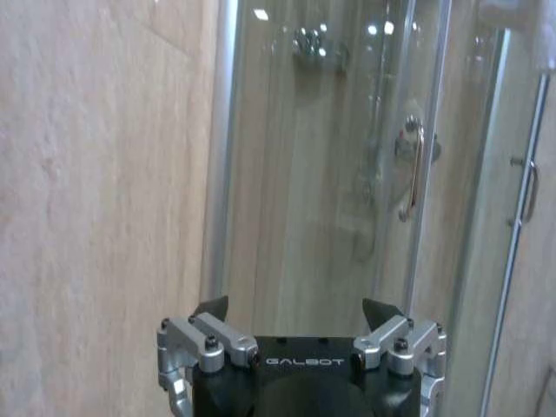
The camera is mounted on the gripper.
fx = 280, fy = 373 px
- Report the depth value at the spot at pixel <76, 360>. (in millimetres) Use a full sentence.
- From the lens, the spot at pixel <76, 360> is about 384 mm away.
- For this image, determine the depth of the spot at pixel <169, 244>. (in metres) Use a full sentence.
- Looking through the camera, the spot at pixel <169, 244> is about 0.508 m away.
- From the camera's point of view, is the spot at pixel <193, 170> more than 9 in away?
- Yes
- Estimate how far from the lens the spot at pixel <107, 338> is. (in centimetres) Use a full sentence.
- The spot at pixel <107, 338> sits 42.1 cm from the camera.
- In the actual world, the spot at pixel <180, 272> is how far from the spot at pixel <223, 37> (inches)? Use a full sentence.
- The actual distance between the spot at pixel <180, 272> and the spot at pixel <223, 37> is close to 14.3 in.
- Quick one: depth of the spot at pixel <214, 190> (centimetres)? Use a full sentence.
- Measured from the camera, the spot at pixel <214, 190> is 59.7 cm away.
